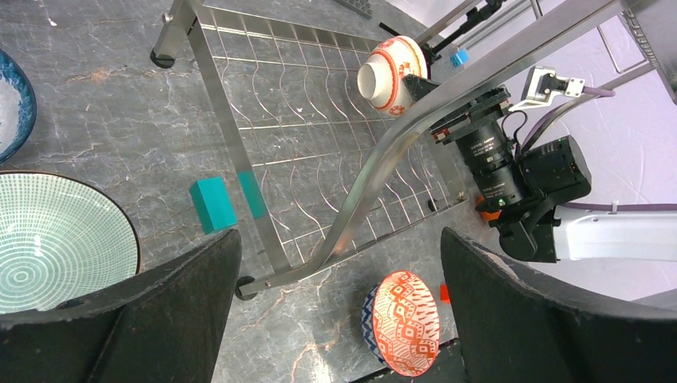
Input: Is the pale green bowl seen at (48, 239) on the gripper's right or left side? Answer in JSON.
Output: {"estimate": "left"}
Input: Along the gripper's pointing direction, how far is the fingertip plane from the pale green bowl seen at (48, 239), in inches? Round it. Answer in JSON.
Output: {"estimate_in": 2}
